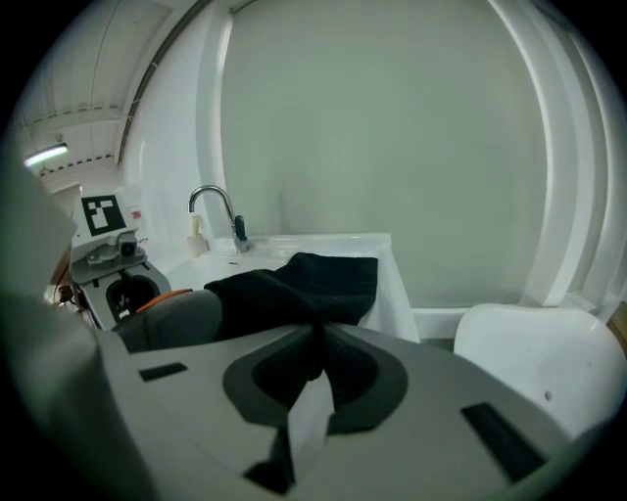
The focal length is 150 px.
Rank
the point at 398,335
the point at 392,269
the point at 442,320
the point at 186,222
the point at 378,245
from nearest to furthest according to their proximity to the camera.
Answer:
the point at 398,335 → the point at 392,269 → the point at 378,245 → the point at 442,320 → the point at 186,222

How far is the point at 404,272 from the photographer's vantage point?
53.4cm

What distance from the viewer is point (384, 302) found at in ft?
0.750

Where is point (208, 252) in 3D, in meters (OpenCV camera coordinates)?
(-0.500, 0.019, 0.595)

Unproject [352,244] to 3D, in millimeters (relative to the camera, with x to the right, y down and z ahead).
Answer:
(107, -14, 429)

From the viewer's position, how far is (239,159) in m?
0.594

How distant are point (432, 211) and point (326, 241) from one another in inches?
15.35

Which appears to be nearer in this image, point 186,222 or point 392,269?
point 392,269

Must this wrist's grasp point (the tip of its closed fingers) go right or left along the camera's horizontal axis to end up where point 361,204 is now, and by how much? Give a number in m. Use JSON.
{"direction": "right", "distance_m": 0.168}

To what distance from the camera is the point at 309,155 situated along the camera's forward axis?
498 millimetres

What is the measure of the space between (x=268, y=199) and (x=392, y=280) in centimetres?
57.5

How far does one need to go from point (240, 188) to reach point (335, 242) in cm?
54.8

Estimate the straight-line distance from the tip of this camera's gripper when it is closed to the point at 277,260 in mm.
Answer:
348

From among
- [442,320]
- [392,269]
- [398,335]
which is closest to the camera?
[398,335]

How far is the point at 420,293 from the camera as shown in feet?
1.765

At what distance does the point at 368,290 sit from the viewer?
26.7 cm

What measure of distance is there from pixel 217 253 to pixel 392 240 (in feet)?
2.319

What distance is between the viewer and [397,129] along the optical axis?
373 millimetres

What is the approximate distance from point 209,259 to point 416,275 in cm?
86.0

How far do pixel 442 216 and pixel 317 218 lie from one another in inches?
18.34

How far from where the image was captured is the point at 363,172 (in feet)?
1.522

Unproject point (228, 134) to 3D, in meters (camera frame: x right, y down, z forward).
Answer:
(-0.434, -0.570, 0.561)

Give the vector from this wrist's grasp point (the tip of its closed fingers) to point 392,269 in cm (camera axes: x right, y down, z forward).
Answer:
(17.1, -0.8, 19.0)

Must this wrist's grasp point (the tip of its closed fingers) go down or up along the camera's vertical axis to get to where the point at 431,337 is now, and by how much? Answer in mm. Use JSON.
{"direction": "down", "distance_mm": 301}

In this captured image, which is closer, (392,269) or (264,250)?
(392,269)

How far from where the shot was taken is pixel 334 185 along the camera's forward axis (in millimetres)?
512

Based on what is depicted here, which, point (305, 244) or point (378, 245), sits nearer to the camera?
point (378, 245)
